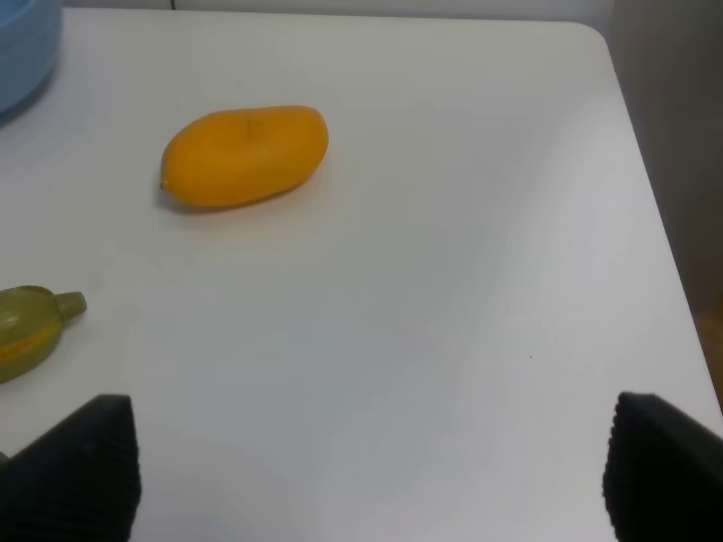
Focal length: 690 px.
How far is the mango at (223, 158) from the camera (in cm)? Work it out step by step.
Real size ≈ 11.4 cm
Endpoints: (162, 163), (325, 150)
Size in the image = √((325 - 162)² + (163 - 150)²) = 164 px
Depth = focal length · real size / size in the image = 690 · 11.4 / 164 = 48.0 cm
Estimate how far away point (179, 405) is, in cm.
40.6
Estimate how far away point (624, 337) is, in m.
0.431
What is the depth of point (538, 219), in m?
0.494
